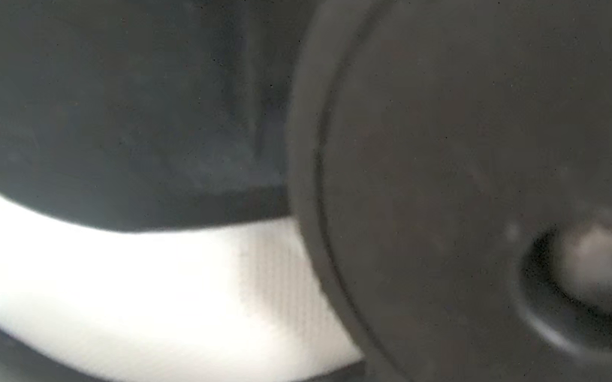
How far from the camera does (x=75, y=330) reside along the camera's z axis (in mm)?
88

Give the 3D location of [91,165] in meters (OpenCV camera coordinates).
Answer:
(-0.025, -0.002, 0.072)

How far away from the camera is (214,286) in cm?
7.8

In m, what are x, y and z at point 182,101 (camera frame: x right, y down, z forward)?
(-0.013, -0.009, 0.064)

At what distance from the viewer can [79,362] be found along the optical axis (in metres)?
0.091

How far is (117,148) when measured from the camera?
2.72 inches

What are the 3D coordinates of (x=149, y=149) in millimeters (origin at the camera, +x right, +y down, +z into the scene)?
(-17, -4, 68)

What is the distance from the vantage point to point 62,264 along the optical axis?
3.25 inches

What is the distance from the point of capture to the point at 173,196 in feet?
0.231

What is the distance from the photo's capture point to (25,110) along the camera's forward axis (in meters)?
0.072

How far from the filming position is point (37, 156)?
0.074 metres

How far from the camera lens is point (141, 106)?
0.066 meters
